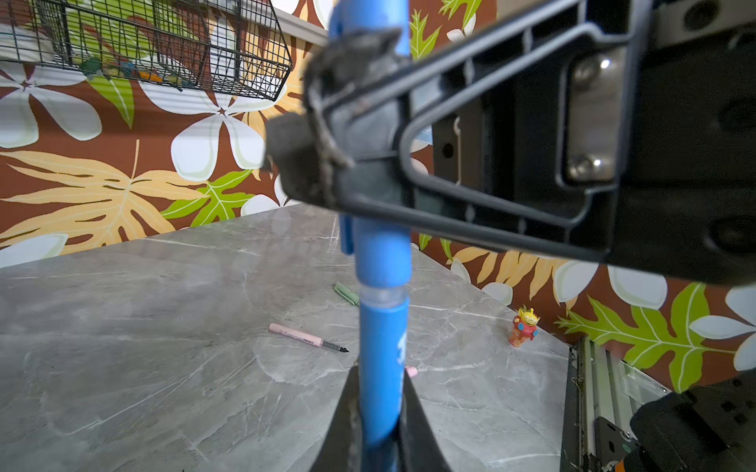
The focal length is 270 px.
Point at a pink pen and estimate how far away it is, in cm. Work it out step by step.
Position in the image: (277, 328)
Endpoints: (269, 325), (347, 351)
Span in pixels = √((347 − 269)² + (351 − 325)²) = 82 px
Physical span ≈ 12.2 cm
Depth = focal length × physical span / span in pixels = 270 × 12.2 / 82 = 40.2 cm
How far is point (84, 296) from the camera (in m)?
0.37
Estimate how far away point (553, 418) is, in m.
0.40
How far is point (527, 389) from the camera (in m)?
0.43
